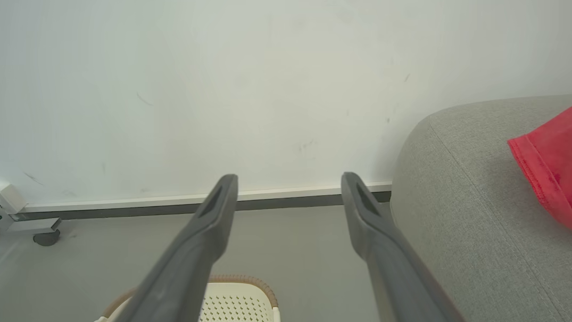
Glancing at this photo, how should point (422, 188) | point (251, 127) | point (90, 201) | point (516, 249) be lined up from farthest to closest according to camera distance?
point (90, 201), point (251, 127), point (422, 188), point (516, 249)

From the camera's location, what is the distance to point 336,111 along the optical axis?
576mm

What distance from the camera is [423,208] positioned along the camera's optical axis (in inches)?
14.69

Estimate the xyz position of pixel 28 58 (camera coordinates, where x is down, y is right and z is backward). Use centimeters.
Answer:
(-22.5, -56.4, -55.9)

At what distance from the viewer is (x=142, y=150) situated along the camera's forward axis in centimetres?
67.6

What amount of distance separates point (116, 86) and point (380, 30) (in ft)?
1.878

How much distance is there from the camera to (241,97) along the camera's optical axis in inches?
22.61

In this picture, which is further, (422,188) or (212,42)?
(212,42)

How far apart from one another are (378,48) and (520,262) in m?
0.416

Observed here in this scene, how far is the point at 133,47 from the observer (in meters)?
0.531

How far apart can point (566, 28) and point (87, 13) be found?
3.029ft

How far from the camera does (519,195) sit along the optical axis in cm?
25.8

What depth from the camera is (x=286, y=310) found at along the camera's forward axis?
1.742ft

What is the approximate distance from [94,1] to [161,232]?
22.49 inches

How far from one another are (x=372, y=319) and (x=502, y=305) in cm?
30.9

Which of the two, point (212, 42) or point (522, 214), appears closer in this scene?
point (522, 214)

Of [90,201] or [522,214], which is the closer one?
[522,214]

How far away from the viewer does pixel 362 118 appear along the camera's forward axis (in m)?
0.581

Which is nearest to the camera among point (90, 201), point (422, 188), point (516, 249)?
point (516, 249)

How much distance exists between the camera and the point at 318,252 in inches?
24.55

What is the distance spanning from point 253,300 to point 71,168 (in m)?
0.641

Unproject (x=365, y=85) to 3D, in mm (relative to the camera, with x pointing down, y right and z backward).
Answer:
(-158, 166, -538)

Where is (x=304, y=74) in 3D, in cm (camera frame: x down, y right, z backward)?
(-18.0, 3.7, -53.4)
